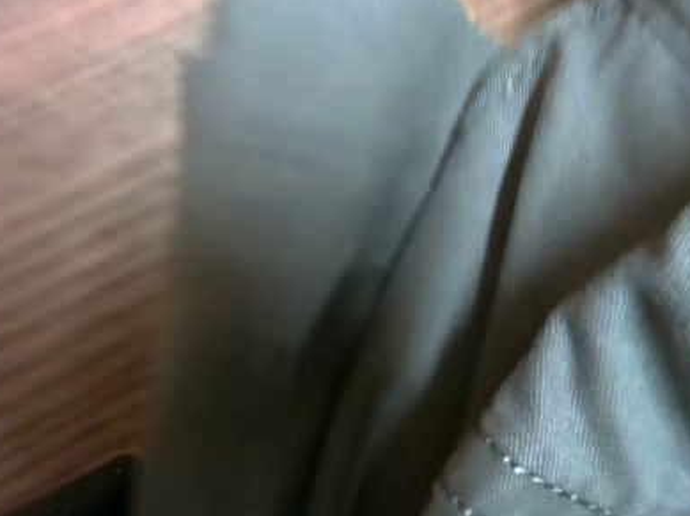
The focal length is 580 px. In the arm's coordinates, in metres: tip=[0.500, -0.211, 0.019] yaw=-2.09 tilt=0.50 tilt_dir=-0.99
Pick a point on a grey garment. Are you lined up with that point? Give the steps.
Grey garment: at (439, 179)
Spot straight below the gripper: (404, 457)
Error right in the picture ≈ 0.008 m
Error up in the picture ≈ 0.055 m
Picture right, in the arm's axes = (cos(yaw), sin(yaw)) = (cos(-2.09), sin(-2.09)) = (-0.496, -0.868)
Picture up, in the arm's axes = (-sin(yaw), cos(yaw)) = (0.868, -0.496)
Move = error right · picture right + error up · picture up = 0.008 · (-0.496, -0.868) + 0.055 · (0.868, -0.496) = (0.044, -0.034) m
New position = tip + move = (0.500, -0.211) + (0.044, -0.034) = (0.544, -0.245) m
Distance to move = √(0.044² + (-0.034)²) = 0.056 m
Lined up (within 0.02 m)? 0.056 ≥ 0.02, so no
